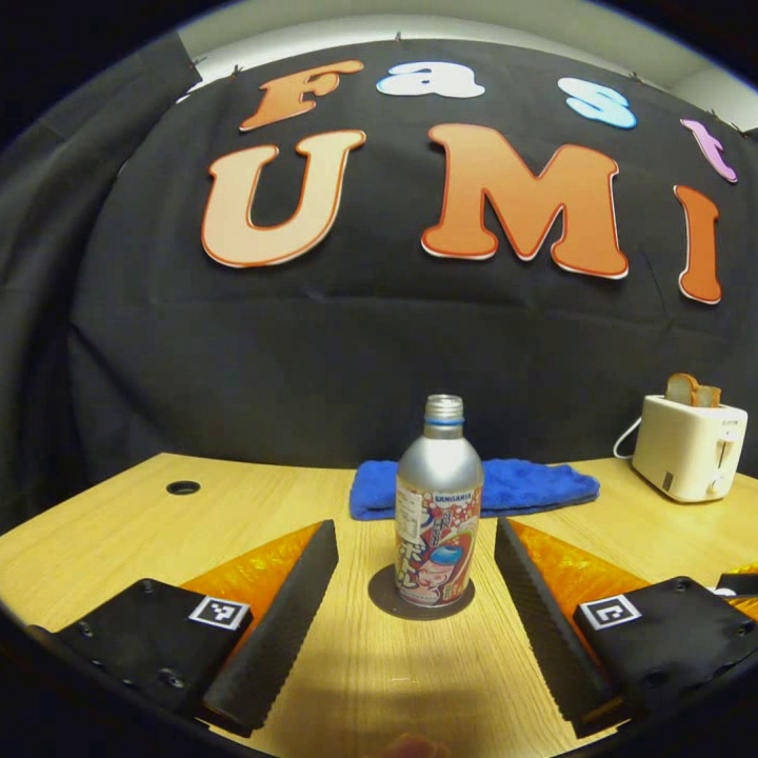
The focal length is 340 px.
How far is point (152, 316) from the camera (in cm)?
44.3
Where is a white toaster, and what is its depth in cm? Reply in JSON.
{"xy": [687, 449], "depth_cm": 34.2}
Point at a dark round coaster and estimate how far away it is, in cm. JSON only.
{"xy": [393, 603], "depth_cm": 21.1}
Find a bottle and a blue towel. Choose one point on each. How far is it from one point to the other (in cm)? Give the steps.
Bottle: pixel (439, 475), depth ≈ 18.9 cm
Blue towel: pixel (529, 487), depth ≈ 38.8 cm
Difference in the image plane ≈ 16.0 cm
Depth difference = 38.8 - 18.9 = 19.9 cm
Straight-line distance = √(difference in the image plane² + depth difference²) = √(16.0² + 19.9²) = 25.5 cm
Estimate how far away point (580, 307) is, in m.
0.473
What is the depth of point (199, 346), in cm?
45.7
